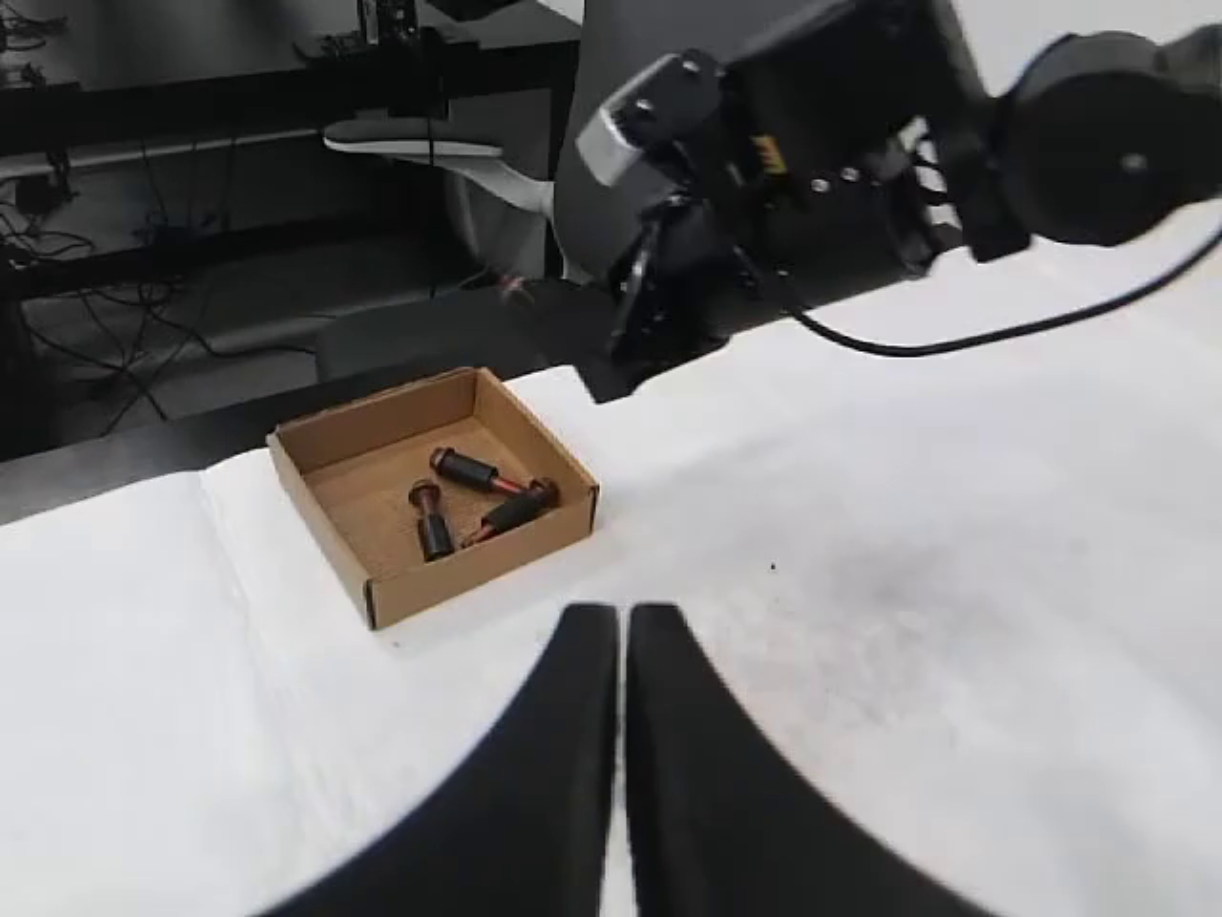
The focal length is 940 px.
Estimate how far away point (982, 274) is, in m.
0.918
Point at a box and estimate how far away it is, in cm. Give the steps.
Location: (478, 566)
Opposite edges: (315, 535), (548, 429)
Apparent span = sqrt((548 - 315)^2 + (535 - 429)^2) = 256 px
True span: about 15.9 cm
Distance from the camera = focal length * true span / apparent span = 940 * 15.9 / 256 = 58.4 cm
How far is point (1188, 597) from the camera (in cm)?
58.8
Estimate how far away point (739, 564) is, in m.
0.587
